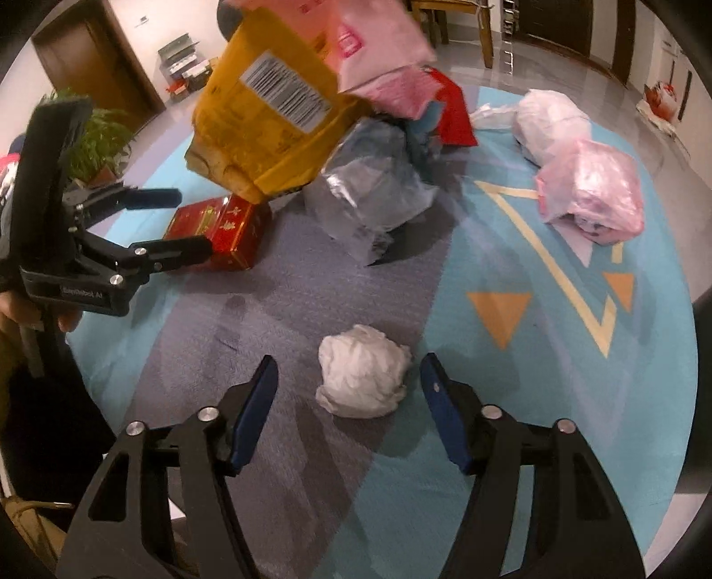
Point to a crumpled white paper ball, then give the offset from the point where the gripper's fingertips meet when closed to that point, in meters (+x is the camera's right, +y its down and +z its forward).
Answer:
[363, 379], offset (0.003, -0.002, -0.028)

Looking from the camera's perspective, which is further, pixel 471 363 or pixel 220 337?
pixel 220 337

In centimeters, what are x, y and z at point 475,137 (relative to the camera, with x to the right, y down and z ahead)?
(9.9, -12.3, 18.1)

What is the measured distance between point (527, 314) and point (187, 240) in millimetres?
185

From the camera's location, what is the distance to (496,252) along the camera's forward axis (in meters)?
0.14

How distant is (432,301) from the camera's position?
0.13m

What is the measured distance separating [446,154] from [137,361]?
27.4 cm

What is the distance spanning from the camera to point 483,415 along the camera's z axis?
70 millimetres

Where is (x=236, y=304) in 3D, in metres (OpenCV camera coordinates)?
(-0.069, 0.009, 0.150)

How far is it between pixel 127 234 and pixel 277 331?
0.25 m

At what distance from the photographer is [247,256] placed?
159 mm

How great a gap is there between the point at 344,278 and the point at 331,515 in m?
0.12

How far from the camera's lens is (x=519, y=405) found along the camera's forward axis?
9.8 centimetres

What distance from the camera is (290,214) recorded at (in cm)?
17.9

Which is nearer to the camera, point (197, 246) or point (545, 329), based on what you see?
point (545, 329)

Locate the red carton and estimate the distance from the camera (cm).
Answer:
(227,232), 15.4 cm

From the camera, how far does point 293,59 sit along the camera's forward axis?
0.07m

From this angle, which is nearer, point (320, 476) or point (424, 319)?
point (320, 476)

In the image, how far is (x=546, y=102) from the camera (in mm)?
122
